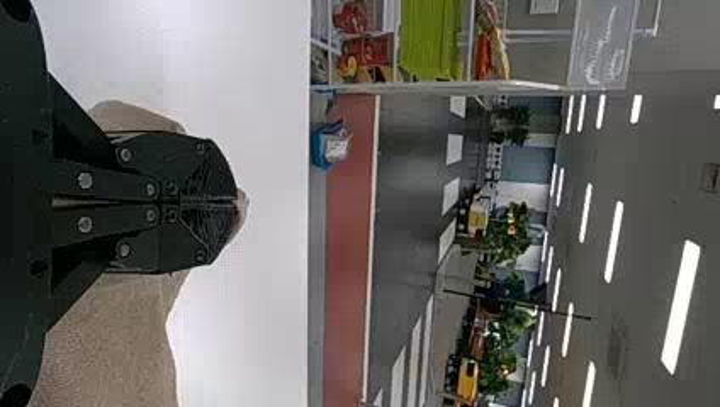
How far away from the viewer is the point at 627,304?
4.75 metres

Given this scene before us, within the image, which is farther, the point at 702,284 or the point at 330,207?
the point at 702,284

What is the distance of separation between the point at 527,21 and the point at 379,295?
2.73 m

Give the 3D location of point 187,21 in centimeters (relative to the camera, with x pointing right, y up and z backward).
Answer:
(-16.2, 17.0, -34.2)

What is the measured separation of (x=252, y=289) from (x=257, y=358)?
0.11m

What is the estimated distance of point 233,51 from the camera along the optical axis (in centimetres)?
40.0

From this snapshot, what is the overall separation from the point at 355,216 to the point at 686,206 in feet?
10.55

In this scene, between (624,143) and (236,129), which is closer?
(236,129)

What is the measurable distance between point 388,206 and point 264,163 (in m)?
3.27

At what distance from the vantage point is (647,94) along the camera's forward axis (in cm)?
215.5

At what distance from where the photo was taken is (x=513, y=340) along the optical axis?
10970 millimetres

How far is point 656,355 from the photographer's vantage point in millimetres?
3754

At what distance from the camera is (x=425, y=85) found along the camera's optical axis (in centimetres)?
133.4

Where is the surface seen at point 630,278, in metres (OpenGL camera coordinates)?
(3.510, -1.003, -4.722)

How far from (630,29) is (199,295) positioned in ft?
5.32

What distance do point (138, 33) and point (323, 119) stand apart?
1.97 meters

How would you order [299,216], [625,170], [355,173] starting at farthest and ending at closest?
[625,170], [355,173], [299,216]

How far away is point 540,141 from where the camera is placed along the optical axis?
11.83 meters

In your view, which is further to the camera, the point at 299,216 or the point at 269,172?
the point at 299,216

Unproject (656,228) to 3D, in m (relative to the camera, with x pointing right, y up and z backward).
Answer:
(3.362, -0.298, -4.131)

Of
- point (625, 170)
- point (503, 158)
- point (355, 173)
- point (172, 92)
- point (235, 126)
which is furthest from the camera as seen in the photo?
point (503, 158)

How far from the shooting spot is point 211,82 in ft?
1.24

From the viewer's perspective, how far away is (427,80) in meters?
1.43
